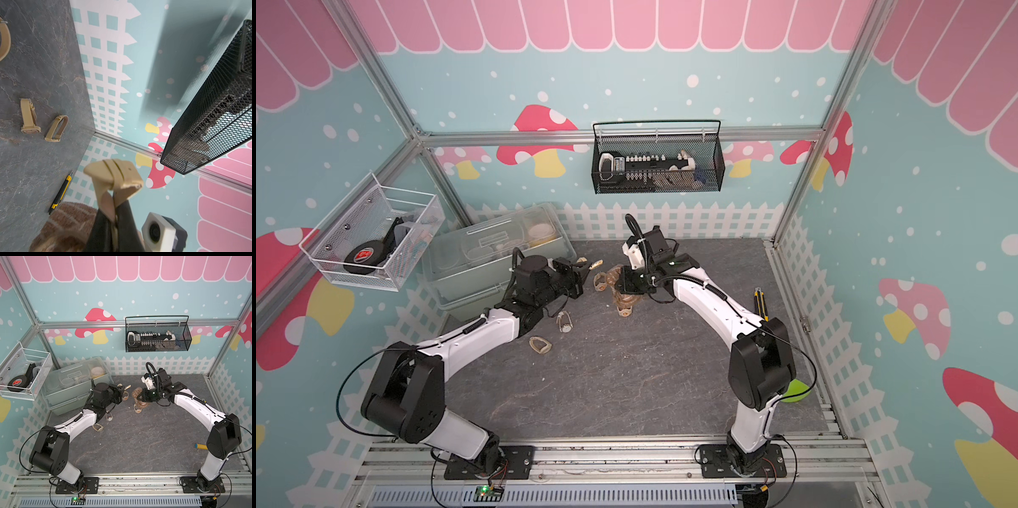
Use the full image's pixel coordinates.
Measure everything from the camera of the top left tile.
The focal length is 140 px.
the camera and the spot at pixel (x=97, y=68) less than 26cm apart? no
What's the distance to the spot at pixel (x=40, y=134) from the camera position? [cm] about 33.6cm
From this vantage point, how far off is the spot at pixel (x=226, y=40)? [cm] about 32.1cm
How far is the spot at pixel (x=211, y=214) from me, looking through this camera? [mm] about 736mm
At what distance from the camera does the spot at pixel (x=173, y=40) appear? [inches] about 13.7in
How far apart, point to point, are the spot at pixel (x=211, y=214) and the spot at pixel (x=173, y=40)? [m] about 0.773m
